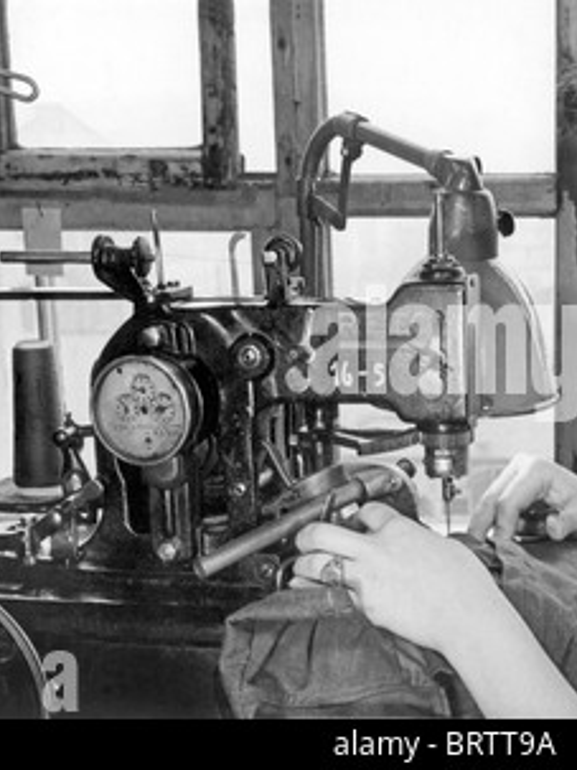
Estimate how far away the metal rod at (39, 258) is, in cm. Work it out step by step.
Edge pixels: (0, 257), (91, 257)
Actual span ≈ 9.5 cm
Span in the image = 91 - 0 = 91 px
Focal length ≈ 1120 px
Distance = focal length * actual span / span in the image = 1120 * 9.5 / 91 = 116.9 cm
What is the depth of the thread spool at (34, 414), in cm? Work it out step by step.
Edge pixels: (38, 340), (37, 489)
Actual span ≈ 19.4 cm
Span in the image = sqrt((38 - 37)^2 + (489 - 340)^2) = 149 px
Distance = focal length * actual span / span in the image = 1120 * 19.4 / 149 = 145.8 cm
